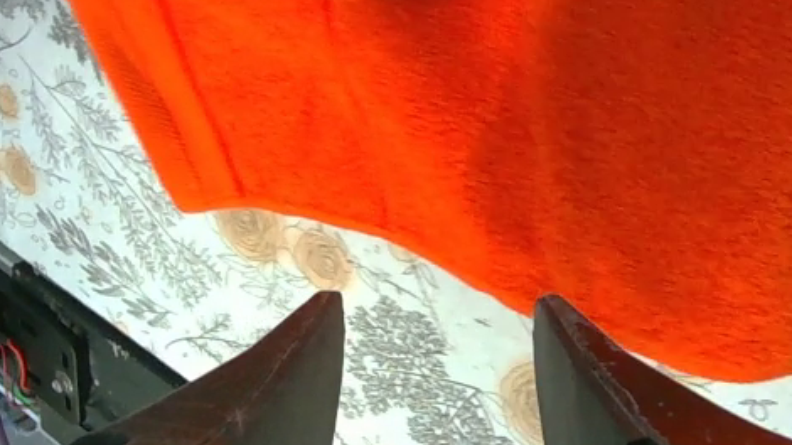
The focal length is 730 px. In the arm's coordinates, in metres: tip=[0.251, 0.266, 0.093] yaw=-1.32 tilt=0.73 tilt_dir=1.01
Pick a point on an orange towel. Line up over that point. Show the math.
Orange towel: at (556, 117)
Spot straight below the gripper: (558, 214)
Gap right in the image ≈ -0.003 m
Gap up in the image ≈ 0.025 m
Image right, in the arm's axes = (cos(yaw), sin(yaw)) = (cos(-1.32), sin(-1.32)) = (0.248, -0.969)
Image up, in the arm's axes = (-sin(yaw), cos(yaw)) = (0.969, 0.248)
Move = gap right × image right + gap up × image up = -0.003 × (0.248, -0.969) + 0.025 × (0.969, 0.248) = (0.023, 0.009) m
Target = tip + move = (0.251, 0.266) + (0.023, 0.009) = (0.274, 0.275) m
Length of the move = √(0.023² + 0.009²) = 0.025 m
Lined up already (within 0.02 m)? 0.025 ≥ 0.02, so no
